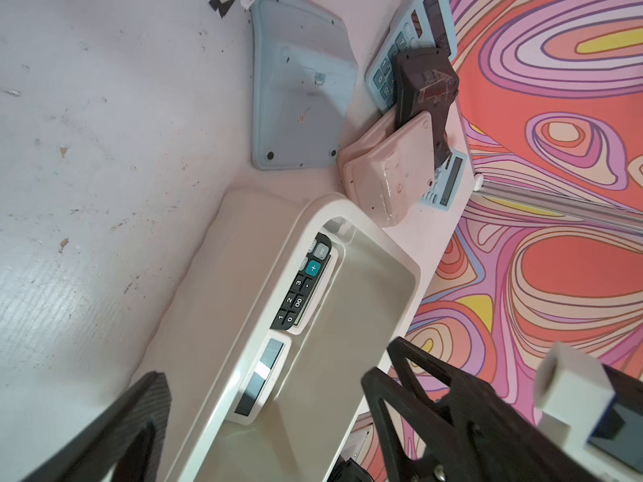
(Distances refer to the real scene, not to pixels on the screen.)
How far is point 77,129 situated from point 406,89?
335 mm

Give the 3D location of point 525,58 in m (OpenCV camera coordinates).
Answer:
(0.343, -0.288, 0.445)

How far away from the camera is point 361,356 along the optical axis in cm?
32.2

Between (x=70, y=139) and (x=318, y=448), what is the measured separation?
356 mm

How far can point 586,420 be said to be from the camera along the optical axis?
141mm

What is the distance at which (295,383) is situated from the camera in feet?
1.18

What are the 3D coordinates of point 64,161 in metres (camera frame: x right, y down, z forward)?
(-0.174, -0.050, 0.183)

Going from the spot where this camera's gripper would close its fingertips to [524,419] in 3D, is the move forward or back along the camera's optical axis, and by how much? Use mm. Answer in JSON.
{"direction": "back", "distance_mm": 24}

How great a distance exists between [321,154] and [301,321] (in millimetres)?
197

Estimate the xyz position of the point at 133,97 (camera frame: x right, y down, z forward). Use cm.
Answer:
(-13.7, -9.8, 19.6)

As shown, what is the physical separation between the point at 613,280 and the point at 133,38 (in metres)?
0.96

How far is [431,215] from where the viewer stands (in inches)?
25.32

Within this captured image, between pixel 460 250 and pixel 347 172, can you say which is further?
pixel 460 250

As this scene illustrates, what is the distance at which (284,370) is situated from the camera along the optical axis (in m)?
0.37

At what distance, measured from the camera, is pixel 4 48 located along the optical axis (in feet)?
0.50

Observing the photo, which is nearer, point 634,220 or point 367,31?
point 367,31

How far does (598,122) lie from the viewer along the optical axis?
0.49 meters

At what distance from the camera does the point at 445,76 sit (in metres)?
0.37

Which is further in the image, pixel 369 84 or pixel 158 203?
pixel 369 84

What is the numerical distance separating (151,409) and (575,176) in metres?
0.88

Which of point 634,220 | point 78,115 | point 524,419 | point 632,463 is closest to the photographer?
point 524,419

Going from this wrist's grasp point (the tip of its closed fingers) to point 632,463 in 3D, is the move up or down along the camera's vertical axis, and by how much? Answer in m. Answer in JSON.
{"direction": "down", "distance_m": 0.052}

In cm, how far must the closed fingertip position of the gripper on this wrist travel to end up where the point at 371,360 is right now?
23.8

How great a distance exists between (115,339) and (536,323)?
0.86 metres

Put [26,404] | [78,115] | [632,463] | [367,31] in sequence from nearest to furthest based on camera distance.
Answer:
1. [632,463]
2. [78,115]
3. [26,404]
4. [367,31]

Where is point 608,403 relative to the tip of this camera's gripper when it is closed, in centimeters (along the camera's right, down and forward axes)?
(14.4, 2.8, 4.0)

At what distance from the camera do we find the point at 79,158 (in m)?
0.19
